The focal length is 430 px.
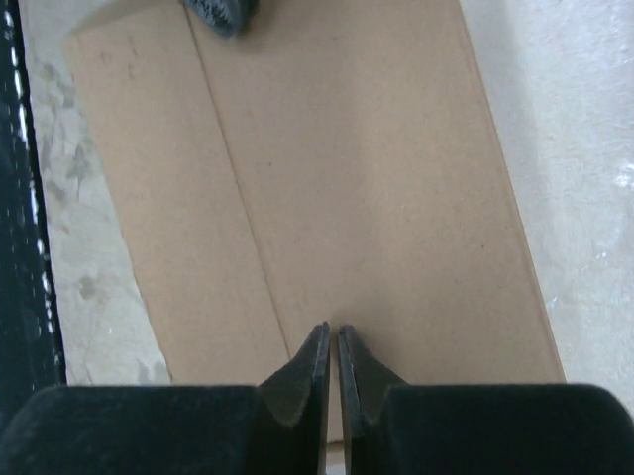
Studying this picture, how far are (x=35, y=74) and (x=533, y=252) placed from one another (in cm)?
27.5

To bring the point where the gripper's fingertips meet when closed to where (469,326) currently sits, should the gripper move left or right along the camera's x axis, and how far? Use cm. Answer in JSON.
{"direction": "right", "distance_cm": 4.5}

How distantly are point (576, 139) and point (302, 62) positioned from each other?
4.43 inches

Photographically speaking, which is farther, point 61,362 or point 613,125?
point 61,362

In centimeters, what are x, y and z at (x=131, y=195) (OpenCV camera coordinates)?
(-7.1, -1.6, 16.8)

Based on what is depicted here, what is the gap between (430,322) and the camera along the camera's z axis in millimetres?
144

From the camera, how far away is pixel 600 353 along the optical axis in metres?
0.171

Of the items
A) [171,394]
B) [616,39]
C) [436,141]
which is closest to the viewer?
[171,394]

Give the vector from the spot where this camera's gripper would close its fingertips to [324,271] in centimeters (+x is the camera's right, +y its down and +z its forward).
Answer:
(-0.4, -1.6, 0.4)

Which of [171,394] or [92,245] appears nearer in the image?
[171,394]

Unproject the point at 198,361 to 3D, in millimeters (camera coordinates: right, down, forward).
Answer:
(-45, 48, 166)

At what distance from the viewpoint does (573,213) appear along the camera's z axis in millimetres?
170

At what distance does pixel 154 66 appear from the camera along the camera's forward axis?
0.162 metres

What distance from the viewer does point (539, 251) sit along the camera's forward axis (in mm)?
175

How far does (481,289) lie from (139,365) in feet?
0.631

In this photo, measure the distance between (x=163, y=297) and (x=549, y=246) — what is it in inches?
6.16

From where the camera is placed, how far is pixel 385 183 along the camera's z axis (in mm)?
145

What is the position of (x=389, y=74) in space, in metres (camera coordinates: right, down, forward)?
(0.024, -0.054, 0.142)

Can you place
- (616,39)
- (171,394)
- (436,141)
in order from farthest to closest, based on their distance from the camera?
(616,39) → (436,141) → (171,394)

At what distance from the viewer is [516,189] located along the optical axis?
6.91 inches

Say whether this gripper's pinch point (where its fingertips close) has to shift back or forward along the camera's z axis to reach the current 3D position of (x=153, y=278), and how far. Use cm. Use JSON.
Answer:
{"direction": "forward", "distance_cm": 2.0}

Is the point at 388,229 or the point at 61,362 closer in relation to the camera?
the point at 388,229

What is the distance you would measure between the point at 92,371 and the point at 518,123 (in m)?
0.259

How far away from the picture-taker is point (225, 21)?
146mm

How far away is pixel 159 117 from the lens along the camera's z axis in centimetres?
16.3

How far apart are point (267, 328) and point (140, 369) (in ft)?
0.403

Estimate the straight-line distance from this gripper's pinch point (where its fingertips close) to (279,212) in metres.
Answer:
0.042
